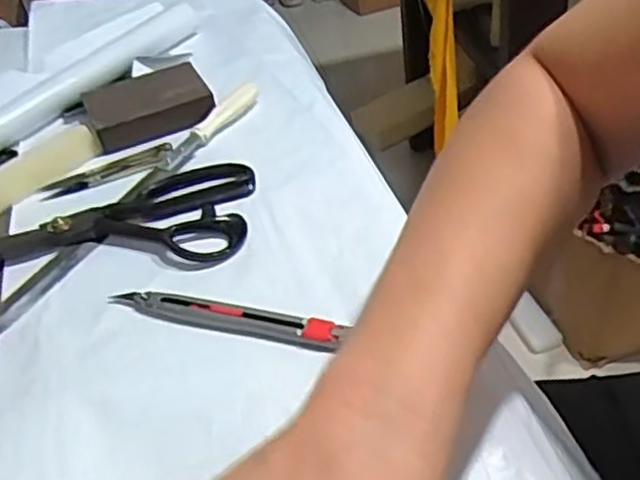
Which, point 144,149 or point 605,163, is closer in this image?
point 605,163

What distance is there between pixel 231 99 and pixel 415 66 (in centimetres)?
102.5

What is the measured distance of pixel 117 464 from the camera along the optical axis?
1.156ft

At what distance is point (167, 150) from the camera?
572 mm

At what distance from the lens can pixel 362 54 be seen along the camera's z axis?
7.201 feet

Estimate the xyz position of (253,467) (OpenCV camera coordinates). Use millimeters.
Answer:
(-22, 78, 244)

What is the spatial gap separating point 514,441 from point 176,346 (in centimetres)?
20.2

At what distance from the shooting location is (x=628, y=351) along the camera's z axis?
1.201m

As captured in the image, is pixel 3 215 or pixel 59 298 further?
pixel 3 215

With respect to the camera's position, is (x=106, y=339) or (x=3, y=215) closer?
(x=106, y=339)

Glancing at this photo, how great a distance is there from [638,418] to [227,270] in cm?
27.9

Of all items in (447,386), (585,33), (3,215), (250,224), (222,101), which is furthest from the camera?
(222,101)

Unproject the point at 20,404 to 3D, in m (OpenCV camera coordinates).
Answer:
(-0.158, 0.087, 0.391)

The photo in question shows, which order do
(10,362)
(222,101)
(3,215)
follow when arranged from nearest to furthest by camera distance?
(10,362), (3,215), (222,101)

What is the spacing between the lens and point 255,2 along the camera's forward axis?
805mm

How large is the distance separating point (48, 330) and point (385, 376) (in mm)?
272

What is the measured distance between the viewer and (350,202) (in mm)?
506

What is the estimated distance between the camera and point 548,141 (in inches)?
12.61

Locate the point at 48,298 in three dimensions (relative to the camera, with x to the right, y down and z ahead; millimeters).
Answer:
(-173, 37, 469)

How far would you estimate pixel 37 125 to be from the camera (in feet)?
2.071

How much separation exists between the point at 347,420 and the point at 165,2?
639 mm

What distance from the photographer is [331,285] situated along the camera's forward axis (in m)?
0.438

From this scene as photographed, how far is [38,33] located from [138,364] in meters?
0.463
